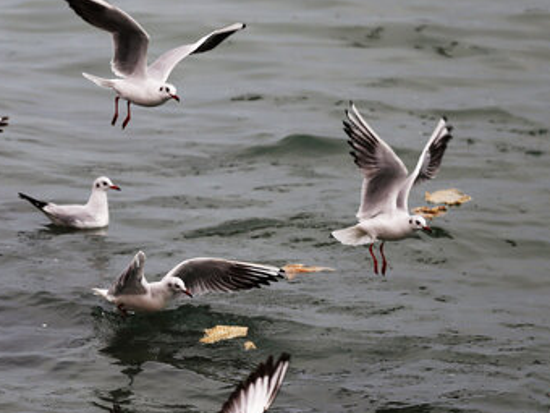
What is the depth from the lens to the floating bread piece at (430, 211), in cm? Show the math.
Opposite edges: (413, 212), (447, 210)
Real size across the view ≈ 37.9 cm
Size in pixels = sqrt((447 - 413)^2 + (212 - 210)^2) = 34 px
Focal length ≈ 1560 px
Distance = focal length * real size / size in pixels = 1560 * 37.9 / 34 = 1738.9 cm
